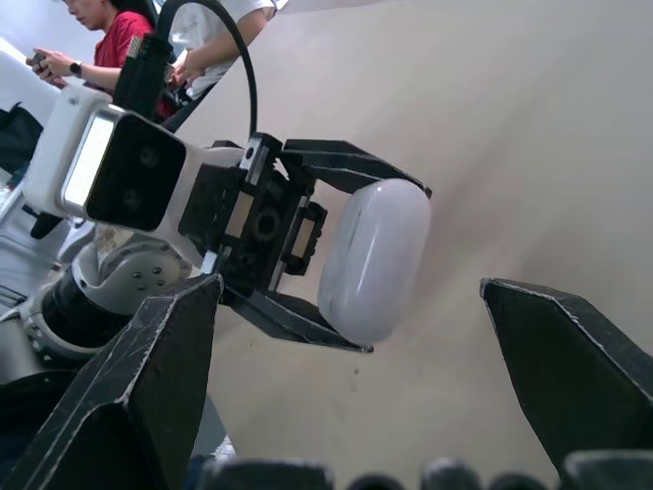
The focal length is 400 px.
Could you estimate how far pixel column 195, row 407 is from the camera?
A) 0.173 meters
B) 0.080 meters
=> B) 0.080 meters
Tell me the distance from the camera to pixel column 200, row 157.
A) 0.252 meters
B) 0.169 meters
=> B) 0.169 meters
How far back from the lens is pixel column 63, row 130?
A) 0.135 meters
B) 0.067 meters
C) 0.033 meters
=> A) 0.135 meters
